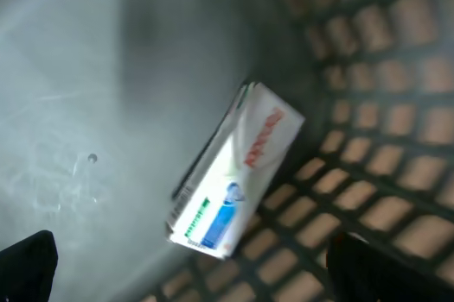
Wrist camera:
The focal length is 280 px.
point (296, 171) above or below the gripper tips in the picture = Above
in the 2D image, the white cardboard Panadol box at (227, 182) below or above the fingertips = Above
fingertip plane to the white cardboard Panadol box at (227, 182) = 98 millimeters
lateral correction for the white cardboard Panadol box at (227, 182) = Right
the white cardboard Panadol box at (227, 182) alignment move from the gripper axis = Right: 26 millimeters / down: 39 millimeters
